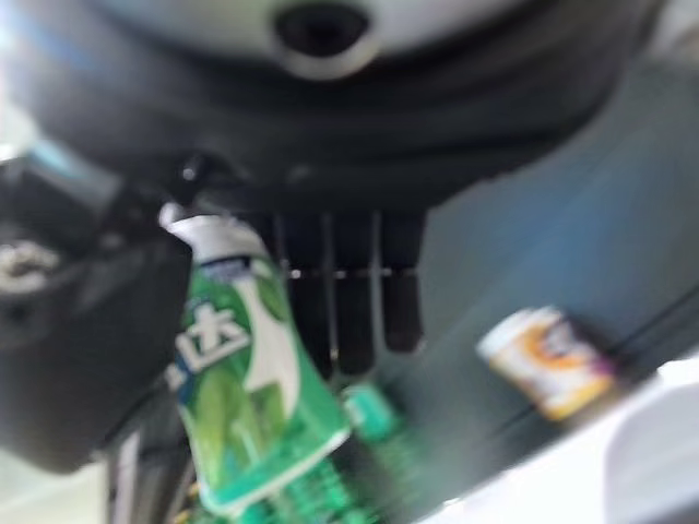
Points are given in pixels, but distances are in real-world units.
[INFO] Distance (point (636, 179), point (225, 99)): 15.2 in
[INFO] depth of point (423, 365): 20.6 in
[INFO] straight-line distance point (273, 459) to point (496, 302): 15.6 in
